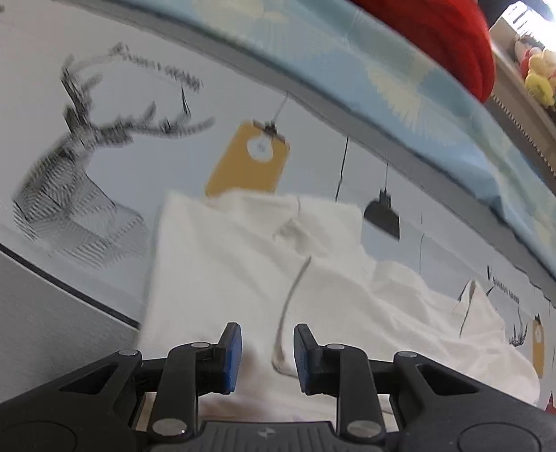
3D distance between pixel (288,226) and pixel (184,3) - 37.1cm
which farther pixel (347,367) or pixel (184,3) - Pixel (184,3)
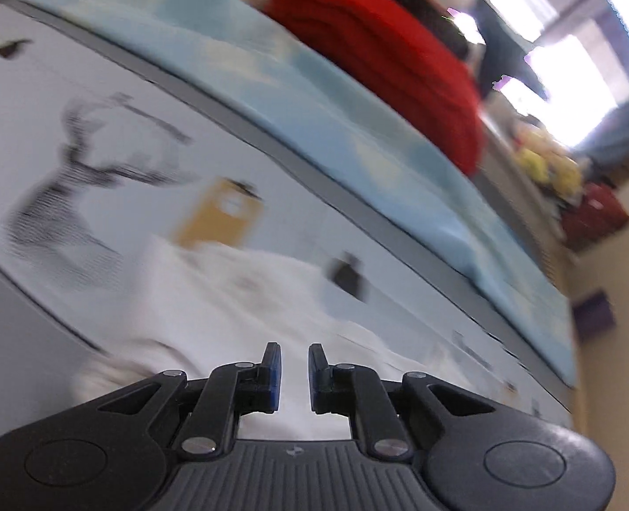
3D distance between pixel (270,24) and pixel (358,241) - 46.2cm
which farther pixel (543,393) or pixel (418,9) - Pixel (543,393)
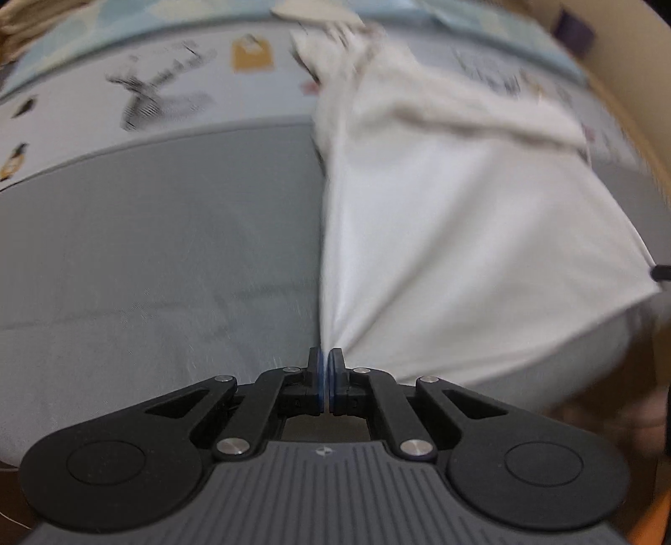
3D distance between pixel (289,268) and pixel (152,451) - 22.2cm
which farther pixel (121,391) or pixel (248,239) - Pixel (248,239)
